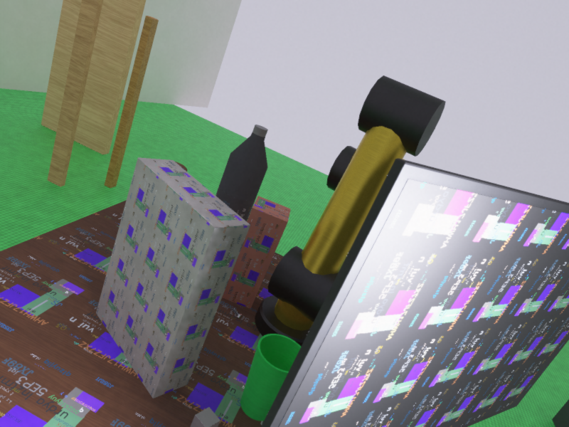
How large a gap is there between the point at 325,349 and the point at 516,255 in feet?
0.710

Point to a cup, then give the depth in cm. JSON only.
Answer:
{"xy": [267, 374], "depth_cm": 58.4}

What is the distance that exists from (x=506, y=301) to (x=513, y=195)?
0.162m

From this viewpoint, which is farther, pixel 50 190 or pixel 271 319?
pixel 50 190

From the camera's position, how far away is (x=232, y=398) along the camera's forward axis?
642 mm

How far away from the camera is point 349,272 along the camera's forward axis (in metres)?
0.279

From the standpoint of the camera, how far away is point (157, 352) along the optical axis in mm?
578

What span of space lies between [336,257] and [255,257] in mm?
159

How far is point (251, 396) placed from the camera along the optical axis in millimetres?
611

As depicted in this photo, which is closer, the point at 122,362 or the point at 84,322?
the point at 122,362

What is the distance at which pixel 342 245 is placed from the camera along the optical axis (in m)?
0.755

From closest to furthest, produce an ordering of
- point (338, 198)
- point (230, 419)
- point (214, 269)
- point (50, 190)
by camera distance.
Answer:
1. point (214, 269)
2. point (230, 419)
3. point (338, 198)
4. point (50, 190)

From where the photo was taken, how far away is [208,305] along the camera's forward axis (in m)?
0.565

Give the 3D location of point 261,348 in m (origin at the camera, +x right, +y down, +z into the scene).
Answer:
(-0.034, 0.198, 0.631)

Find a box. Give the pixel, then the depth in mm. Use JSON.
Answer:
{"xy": [257, 250], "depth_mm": 815}

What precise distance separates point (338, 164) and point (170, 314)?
0.498 meters

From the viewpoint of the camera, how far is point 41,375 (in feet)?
1.829

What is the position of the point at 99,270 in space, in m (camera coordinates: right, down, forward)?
(-0.342, 0.106, 0.790)

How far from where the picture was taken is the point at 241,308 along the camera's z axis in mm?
851
